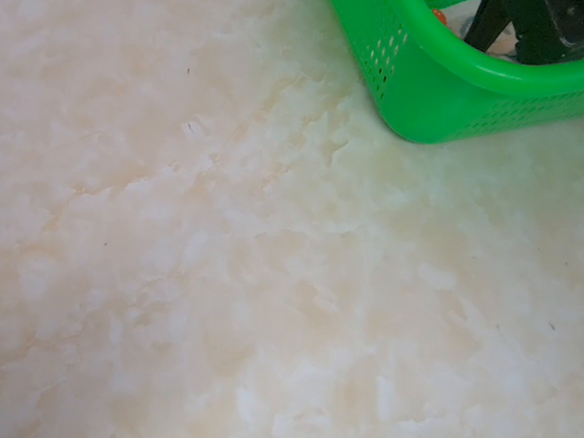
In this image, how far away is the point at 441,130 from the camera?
1.104ft

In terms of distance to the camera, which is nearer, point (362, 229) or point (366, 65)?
point (362, 229)

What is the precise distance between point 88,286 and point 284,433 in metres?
0.138

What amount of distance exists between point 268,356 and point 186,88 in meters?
0.189

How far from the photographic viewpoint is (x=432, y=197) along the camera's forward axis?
1.119ft

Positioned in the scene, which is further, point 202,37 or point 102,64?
point 202,37

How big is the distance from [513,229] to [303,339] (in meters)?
0.179

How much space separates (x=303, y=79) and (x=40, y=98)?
0.630 ft

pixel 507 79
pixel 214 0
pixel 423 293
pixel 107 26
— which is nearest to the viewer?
pixel 507 79

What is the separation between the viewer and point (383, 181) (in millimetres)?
336

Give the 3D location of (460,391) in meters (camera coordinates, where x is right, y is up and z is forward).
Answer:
(0.100, -0.099, 0.280)

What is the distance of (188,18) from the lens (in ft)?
1.165

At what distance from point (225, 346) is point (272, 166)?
0.124 meters

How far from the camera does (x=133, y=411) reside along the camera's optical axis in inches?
8.55

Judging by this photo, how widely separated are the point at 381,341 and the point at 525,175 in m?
0.180

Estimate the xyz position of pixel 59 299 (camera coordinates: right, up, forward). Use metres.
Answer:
(-0.134, -0.043, 0.232)

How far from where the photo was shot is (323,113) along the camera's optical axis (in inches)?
13.73

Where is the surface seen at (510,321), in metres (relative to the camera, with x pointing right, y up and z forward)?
(0.139, -0.065, 0.313)

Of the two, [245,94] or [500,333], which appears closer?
[500,333]

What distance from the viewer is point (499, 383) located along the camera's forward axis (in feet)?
0.951

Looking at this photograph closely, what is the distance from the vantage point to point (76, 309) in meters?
0.232

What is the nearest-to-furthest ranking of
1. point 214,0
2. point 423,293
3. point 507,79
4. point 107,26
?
point 507,79 → point 423,293 → point 107,26 → point 214,0

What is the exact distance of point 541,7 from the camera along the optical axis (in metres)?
0.275
